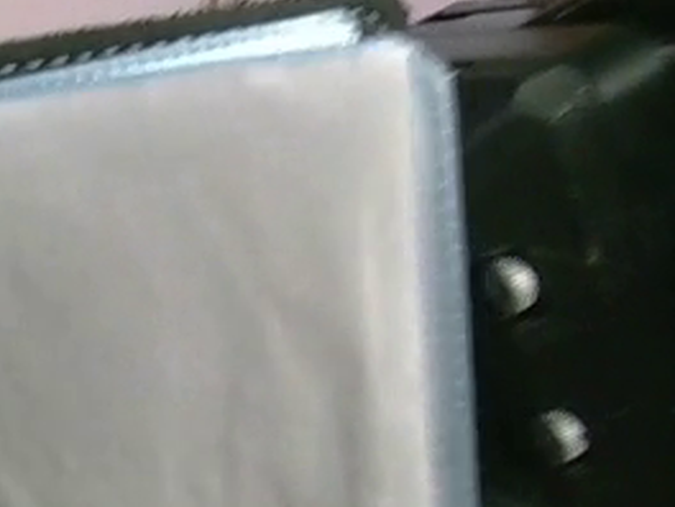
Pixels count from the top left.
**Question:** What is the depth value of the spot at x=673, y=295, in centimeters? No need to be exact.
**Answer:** 12 cm

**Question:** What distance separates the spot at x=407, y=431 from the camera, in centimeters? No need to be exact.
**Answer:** 9 cm

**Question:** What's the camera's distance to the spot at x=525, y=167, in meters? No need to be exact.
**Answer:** 0.11 m

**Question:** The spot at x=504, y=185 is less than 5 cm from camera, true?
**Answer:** nope

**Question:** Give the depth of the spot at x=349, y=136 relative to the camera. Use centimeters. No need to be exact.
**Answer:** 9 cm

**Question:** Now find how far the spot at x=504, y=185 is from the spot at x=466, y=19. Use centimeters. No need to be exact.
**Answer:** 5 cm

